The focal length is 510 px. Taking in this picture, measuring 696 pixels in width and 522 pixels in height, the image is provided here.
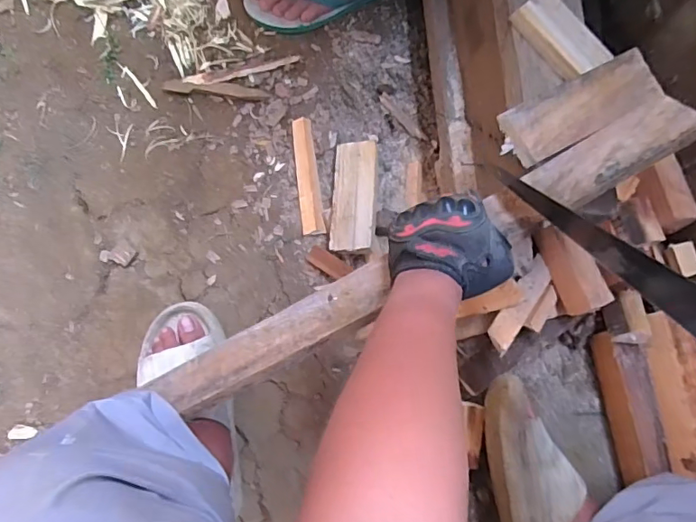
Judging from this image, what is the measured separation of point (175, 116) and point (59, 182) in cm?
20.1

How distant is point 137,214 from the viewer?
743 millimetres

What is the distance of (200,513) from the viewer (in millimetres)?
273

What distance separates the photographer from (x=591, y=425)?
0.703 m

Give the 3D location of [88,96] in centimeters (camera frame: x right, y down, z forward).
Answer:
(-40.4, -25.6, 77.8)

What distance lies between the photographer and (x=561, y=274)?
670 millimetres

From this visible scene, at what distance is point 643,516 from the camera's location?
1.797 feet

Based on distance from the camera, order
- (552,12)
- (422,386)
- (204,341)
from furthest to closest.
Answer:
(204,341), (552,12), (422,386)

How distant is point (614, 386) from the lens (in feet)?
2.199

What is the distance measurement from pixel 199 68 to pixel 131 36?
0.382 feet

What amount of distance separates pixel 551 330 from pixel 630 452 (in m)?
0.174

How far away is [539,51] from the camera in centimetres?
57.3

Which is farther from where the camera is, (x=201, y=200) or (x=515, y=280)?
(x=201, y=200)

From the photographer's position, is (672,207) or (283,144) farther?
(283,144)

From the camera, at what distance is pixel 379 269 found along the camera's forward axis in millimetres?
524

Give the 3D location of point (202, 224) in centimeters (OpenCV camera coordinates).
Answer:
(-21.6, -5.4, 74.4)

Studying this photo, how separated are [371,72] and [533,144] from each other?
367 millimetres

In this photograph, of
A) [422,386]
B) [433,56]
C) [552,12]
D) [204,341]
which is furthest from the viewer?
[433,56]

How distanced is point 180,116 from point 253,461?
52.1 cm

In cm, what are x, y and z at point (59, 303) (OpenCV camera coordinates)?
(-41.8, 6.2, 71.4)

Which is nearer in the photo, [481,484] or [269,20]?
[481,484]

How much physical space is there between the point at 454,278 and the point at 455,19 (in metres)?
0.464

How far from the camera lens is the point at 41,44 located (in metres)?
0.783
